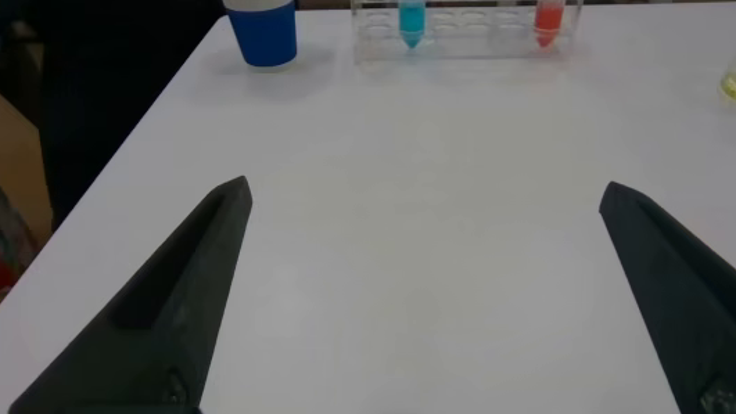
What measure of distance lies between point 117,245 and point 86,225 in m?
0.038

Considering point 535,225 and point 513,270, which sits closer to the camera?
point 513,270

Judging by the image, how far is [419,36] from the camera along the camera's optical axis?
0.485 m

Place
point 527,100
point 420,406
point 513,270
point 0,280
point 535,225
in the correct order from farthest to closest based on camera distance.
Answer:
1. point 0,280
2. point 527,100
3. point 535,225
4. point 513,270
5. point 420,406

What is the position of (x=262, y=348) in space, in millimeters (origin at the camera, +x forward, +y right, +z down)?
(250, -58, 78)

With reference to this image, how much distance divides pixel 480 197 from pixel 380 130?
11.7cm

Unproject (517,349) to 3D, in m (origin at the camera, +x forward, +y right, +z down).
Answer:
(0.239, 0.082, 0.078)

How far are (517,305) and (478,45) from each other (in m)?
0.350

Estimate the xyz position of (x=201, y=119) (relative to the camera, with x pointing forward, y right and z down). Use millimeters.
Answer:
(427, -156, -82)

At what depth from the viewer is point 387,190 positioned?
342mm

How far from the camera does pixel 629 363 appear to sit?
229 mm

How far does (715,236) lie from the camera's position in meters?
0.290

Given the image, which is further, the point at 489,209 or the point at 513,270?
the point at 489,209

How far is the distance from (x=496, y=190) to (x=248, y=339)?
20.3cm

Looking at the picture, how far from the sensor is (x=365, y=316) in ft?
0.856

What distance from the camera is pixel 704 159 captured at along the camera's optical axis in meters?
0.349

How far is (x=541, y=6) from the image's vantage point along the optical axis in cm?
45.7

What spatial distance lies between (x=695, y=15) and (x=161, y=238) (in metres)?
0.670

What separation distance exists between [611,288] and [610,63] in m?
0.318

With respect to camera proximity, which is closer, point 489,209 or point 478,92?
point 489,209

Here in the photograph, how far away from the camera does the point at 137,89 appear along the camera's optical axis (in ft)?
2.601

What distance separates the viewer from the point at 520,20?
558mm

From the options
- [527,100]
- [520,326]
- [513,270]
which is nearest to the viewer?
[520,326]
